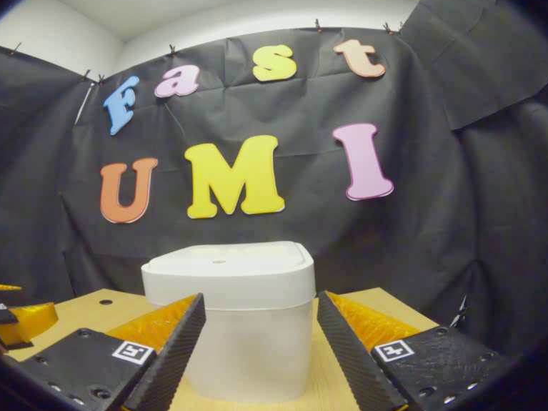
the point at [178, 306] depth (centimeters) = 12.6
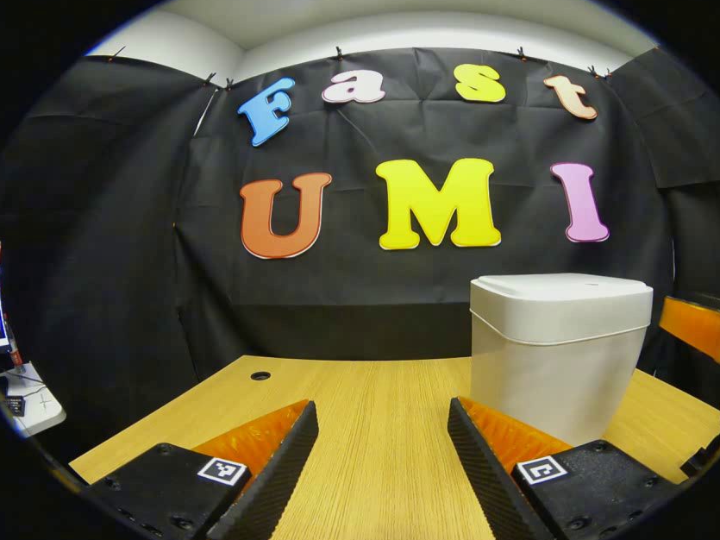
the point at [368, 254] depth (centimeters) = 69.3
